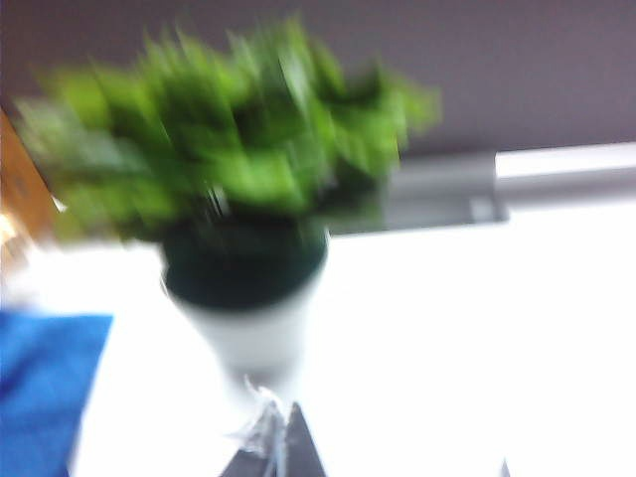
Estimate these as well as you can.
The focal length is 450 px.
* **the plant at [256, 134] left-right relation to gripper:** Left
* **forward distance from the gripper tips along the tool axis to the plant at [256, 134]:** 208 mm
